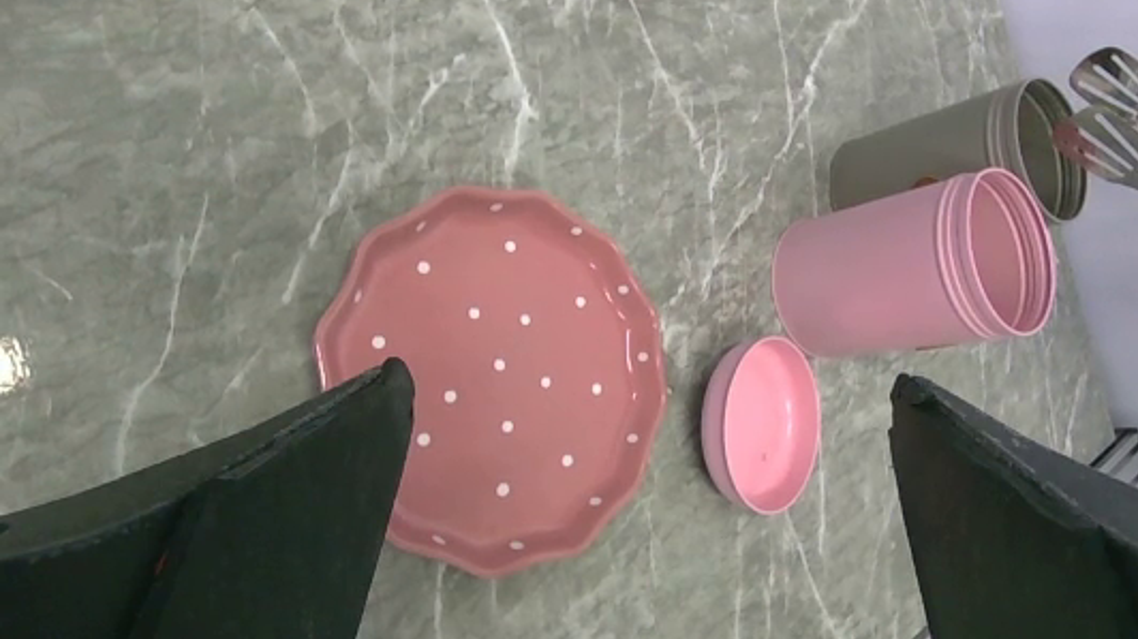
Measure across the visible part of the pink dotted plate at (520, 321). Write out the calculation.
Physical size ≈ 19.4 cm
Edges: (427, 201), (575, 552)
Size in the image = √((575 - 427)² + (552 - 201)²) = 381 px
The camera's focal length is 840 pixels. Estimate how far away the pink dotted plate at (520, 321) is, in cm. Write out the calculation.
Distance from the camera = focal length · physical size / size in the image = 840 · 19.4 / 381 = 42.8 cm
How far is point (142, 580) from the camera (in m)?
0.077
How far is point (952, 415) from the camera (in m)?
0.118
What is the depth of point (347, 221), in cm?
40.6
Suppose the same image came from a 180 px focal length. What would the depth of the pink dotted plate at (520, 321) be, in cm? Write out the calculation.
Distance from the camera = focal length · physical size / size in the image = 180 · 19.4 / 381 = 9.2 cm
